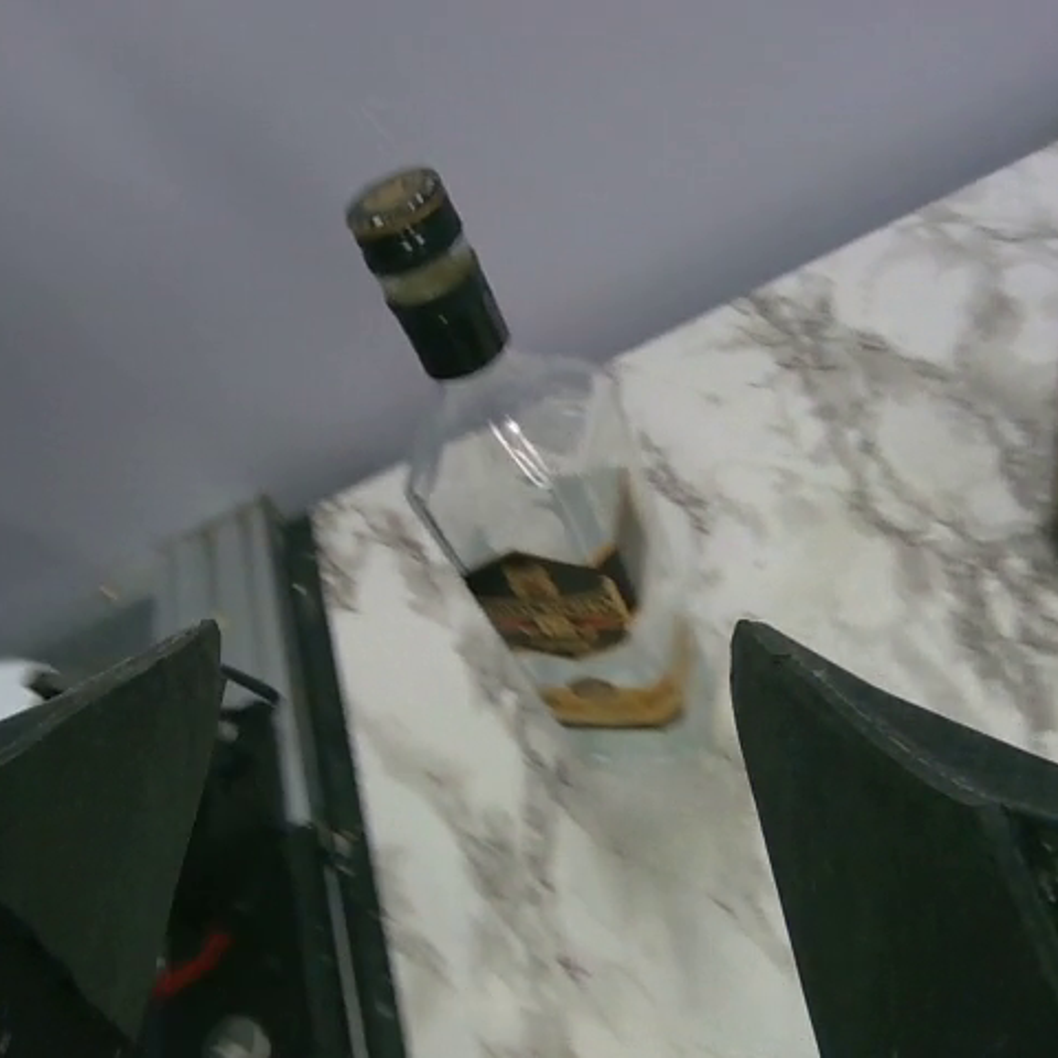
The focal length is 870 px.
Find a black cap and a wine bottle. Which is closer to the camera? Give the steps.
Black cap: pixel (404, 221), depth ≈ 22.4 cm
Wine bottle: pixel (527, 490), depth ≈ 26.7 cm
Depths: 22.4 < 26.7
Closer: black cap
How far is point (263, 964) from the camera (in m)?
0.396
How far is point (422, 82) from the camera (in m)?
0.498
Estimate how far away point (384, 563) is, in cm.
55.9
